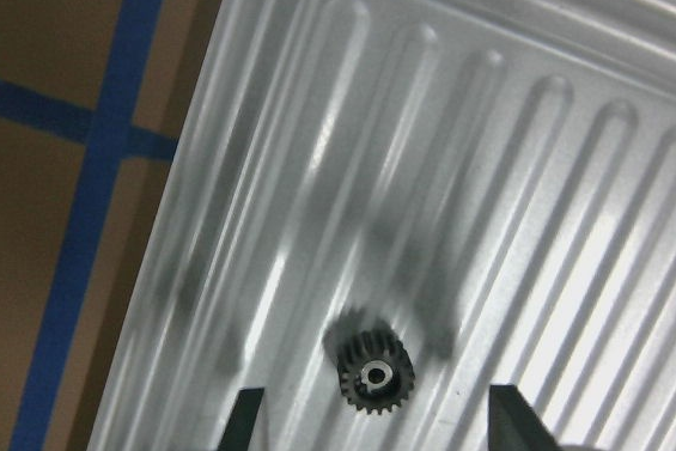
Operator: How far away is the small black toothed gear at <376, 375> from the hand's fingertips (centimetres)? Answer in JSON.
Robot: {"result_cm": 1.2}
